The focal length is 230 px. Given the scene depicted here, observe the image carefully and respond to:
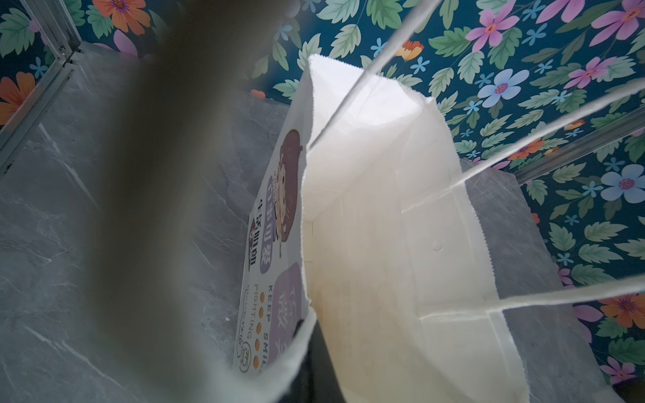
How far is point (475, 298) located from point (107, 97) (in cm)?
55.1

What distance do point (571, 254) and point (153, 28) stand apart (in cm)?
110.5

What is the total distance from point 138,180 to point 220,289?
0.653 ft

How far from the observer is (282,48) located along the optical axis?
42.9 centimetres

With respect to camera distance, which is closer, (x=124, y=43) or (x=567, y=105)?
(x=124, y=43)

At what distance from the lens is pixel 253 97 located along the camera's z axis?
19.00 inches

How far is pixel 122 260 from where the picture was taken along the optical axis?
293 millimetres

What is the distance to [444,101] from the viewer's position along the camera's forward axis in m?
0.52

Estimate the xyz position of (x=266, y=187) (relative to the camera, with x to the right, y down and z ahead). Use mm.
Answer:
(-42, -15, 217)

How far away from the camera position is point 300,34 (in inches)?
16.15

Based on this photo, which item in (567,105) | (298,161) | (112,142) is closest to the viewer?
(298,161)

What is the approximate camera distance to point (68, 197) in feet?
0.99

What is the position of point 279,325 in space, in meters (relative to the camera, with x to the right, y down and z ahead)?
(-0.018, 0.065, 0.129)

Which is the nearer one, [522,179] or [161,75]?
[161,75]

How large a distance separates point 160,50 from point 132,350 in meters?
0.48

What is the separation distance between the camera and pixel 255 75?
1.552 feet

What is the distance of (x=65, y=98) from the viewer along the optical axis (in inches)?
13.92
